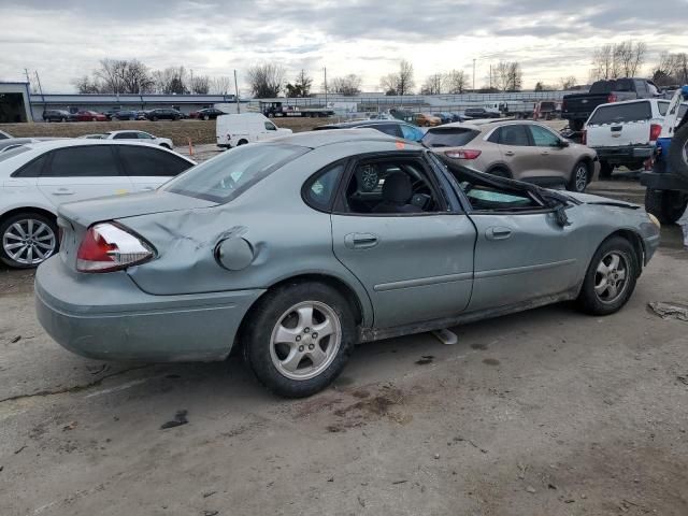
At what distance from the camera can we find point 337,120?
5562 centimetres

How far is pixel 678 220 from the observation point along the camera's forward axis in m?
8.39

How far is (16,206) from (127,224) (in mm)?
4369

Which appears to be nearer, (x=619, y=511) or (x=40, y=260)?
(x=619, y=511)

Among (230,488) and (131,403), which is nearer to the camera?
(230,488)

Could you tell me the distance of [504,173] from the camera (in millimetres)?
10500

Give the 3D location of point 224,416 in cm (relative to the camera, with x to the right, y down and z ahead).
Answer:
(-69, 92, 333)

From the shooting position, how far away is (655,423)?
10.4 ft

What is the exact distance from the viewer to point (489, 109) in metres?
70.4

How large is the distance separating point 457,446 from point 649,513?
2.92ft

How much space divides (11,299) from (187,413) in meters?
3.41

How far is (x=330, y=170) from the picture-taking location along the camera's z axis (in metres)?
3.54

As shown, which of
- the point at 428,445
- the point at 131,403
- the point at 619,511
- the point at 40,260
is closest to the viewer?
the point at 619,511

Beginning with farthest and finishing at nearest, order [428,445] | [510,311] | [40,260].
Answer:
[40,260]
[510,311]
[428,445]

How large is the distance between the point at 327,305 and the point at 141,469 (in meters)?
1.31

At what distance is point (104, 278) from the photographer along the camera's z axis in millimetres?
2986

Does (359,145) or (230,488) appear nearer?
(230,488)

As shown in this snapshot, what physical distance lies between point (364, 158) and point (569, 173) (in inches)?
349

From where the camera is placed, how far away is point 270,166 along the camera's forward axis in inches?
140

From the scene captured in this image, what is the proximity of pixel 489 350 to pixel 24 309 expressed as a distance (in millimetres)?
4254

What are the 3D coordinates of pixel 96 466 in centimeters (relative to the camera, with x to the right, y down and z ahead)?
(-123, 104, 286)

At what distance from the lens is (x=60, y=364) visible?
4.07 metres

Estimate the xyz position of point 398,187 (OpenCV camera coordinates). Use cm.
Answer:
(38, -49, 403)
